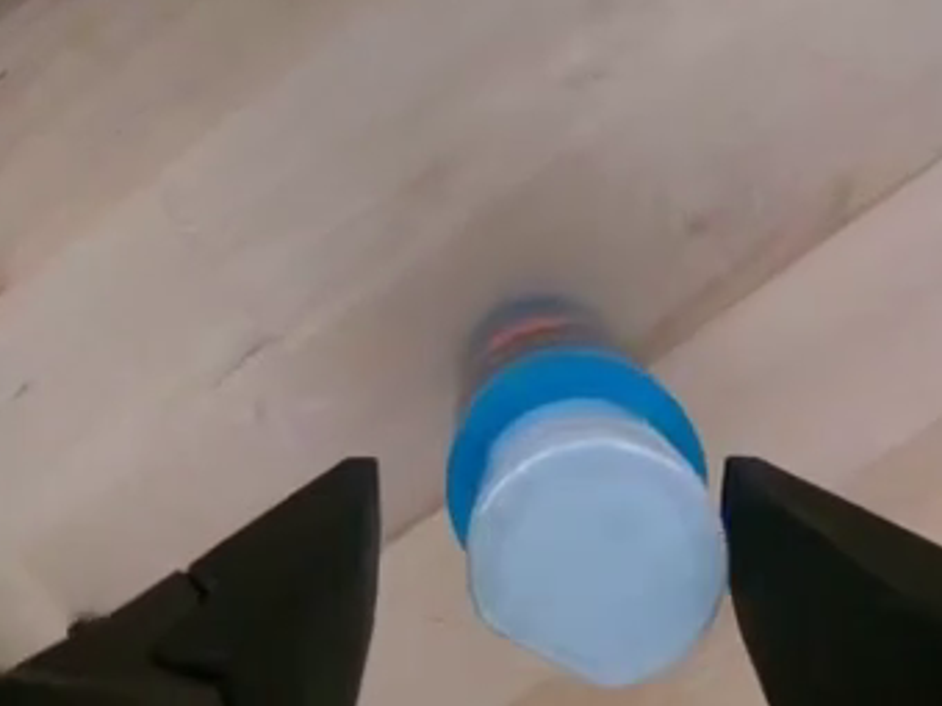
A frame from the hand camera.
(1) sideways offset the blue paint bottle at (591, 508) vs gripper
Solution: 0.3 centimetres to the right
